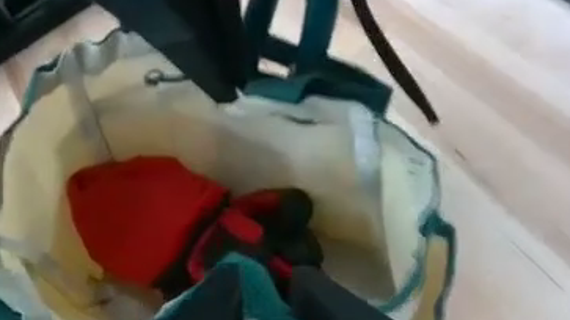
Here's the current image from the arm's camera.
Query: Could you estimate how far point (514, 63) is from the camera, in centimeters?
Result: 35.9 centimeters or so.
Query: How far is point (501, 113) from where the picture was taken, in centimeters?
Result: Around 34.0 centimeters.
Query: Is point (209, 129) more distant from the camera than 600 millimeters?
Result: No
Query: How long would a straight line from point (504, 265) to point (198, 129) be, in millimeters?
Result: Straight line: 182 millimeters.
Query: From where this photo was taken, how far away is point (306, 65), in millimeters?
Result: Roughly 209 millimeters.
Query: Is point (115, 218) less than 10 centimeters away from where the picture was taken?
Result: No
